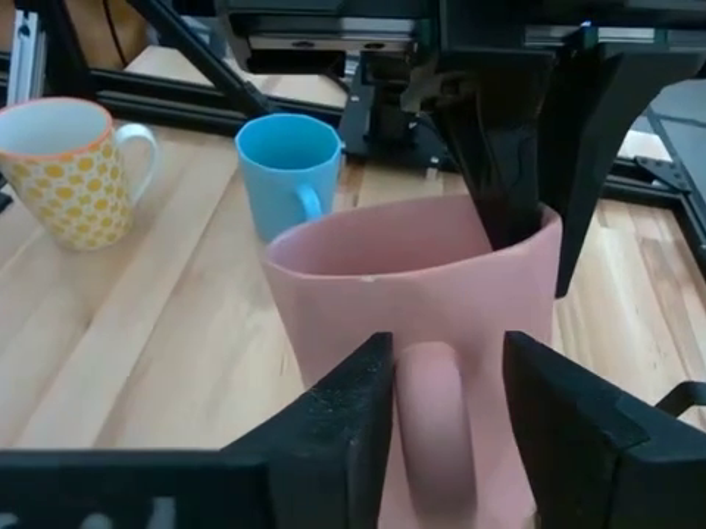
The camera's distance to the handle @ (430, 388) comes out to 4 in.
Relative to the jaws, the side-to-side position of the mug @ (50, 138) is 12 in to the left.
Seen from the camera, the mug @ (50, 138) lies at a depth of 15 in.
